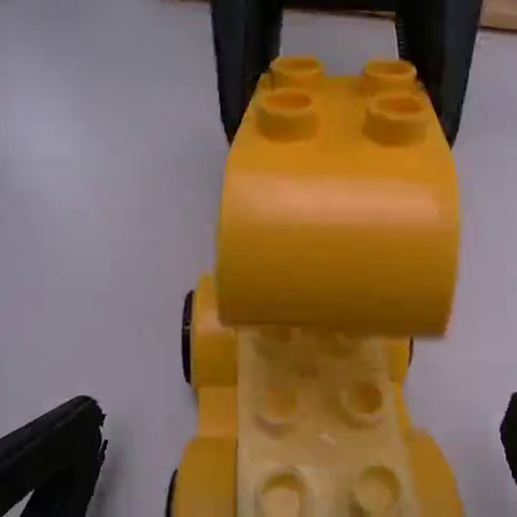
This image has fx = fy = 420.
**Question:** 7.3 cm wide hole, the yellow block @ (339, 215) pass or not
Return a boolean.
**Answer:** True

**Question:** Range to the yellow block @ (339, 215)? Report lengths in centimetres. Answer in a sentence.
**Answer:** From the lens, the yellow block @ (339, 215) is about 5.5 cm away.

